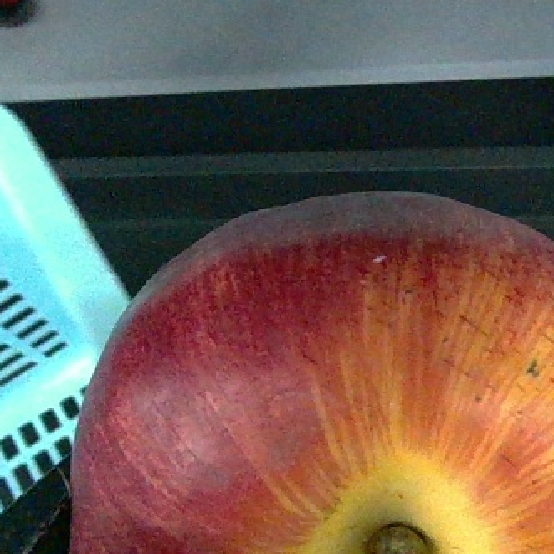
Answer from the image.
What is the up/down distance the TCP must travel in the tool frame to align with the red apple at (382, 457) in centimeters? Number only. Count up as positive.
2.7
